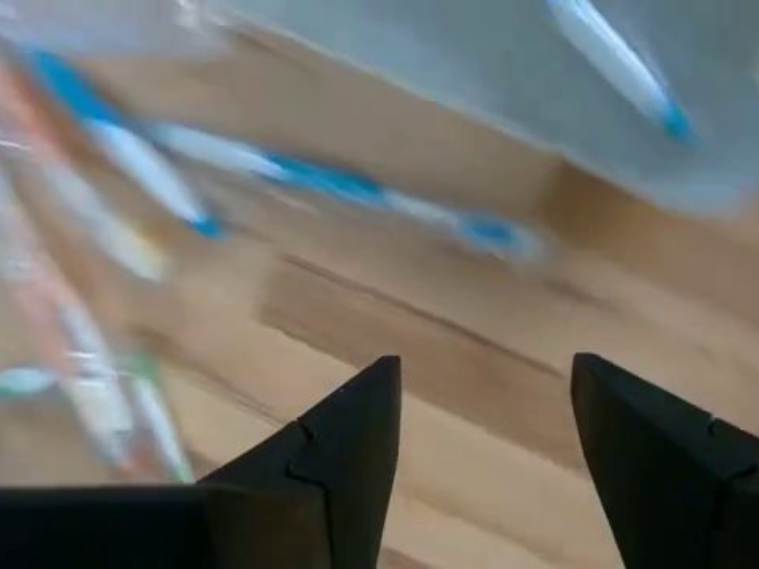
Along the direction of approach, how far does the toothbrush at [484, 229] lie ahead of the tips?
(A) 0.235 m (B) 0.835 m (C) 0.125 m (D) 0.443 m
(C)
